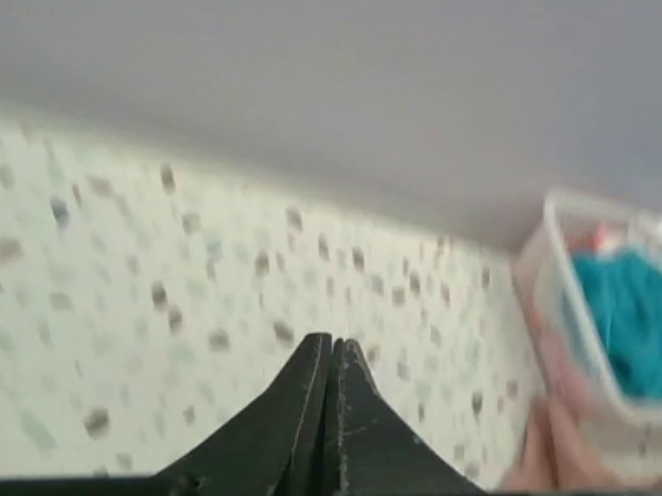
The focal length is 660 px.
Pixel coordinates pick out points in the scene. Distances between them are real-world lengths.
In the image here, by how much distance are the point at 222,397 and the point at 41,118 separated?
287 millimetres

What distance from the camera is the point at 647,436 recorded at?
2.503 ft

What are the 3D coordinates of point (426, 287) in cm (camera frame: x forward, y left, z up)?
(70.4, -10.4, -4.3)

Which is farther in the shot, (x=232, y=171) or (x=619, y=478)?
(x=619, y=478)

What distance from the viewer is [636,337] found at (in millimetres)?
671

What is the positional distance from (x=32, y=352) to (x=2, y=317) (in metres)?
0.033

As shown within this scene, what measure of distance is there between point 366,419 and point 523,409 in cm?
64.0

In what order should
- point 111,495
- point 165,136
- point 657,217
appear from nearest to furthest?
point 111,495 → point 165,136 → point 657,217

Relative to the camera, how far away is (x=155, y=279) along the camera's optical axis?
549 mm

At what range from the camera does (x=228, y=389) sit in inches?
20.93

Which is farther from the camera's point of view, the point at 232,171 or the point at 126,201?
the point at 232,171

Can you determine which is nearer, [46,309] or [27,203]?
[46,309]

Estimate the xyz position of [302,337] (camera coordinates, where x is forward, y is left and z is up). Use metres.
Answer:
(0.590, 0.025, -0.080)

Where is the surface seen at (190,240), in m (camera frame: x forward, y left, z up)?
(0.585, 0.124, 0.007)

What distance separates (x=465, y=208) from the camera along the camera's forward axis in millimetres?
762

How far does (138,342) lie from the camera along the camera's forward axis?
1.686ft

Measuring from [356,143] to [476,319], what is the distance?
238mm

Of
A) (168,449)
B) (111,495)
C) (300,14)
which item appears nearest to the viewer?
(111,495)

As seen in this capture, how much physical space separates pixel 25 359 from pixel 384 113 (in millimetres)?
367

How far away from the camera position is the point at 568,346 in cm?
67.1

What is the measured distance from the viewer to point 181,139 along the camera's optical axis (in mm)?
624

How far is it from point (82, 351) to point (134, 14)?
0.258 m

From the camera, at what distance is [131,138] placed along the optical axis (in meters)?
0.608
